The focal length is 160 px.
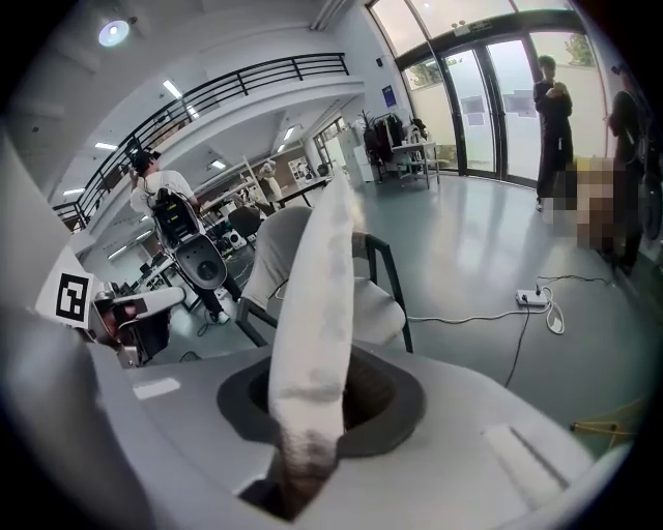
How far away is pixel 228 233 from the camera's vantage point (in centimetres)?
303.2

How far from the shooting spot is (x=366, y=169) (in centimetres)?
369.8

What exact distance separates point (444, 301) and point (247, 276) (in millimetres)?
2153

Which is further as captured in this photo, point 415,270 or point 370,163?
point 370,163

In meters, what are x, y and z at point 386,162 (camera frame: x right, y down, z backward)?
(1.354, -2.291, -3.108)

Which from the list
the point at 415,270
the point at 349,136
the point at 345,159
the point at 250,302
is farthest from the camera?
the point at 345,159

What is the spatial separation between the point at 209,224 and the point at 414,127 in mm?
4688

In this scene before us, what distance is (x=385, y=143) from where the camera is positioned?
280.1 centimetres

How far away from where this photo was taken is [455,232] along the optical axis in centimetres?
125.3

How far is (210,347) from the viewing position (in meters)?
1.162

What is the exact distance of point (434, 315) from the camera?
30.82 inches

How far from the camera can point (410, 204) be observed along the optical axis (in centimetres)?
202.4

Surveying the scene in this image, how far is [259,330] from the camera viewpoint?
1.158 metres

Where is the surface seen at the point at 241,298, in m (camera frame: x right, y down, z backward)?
(-0.284, 0.122, -0.475)

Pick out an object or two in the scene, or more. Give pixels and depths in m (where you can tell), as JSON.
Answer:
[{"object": "chair", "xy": [378, 310], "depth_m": 0.486}, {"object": "cushion", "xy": [317, 301]}]

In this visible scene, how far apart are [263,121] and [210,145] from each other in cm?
141.1

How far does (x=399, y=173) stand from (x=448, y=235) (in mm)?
2097

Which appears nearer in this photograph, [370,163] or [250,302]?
[250,302]
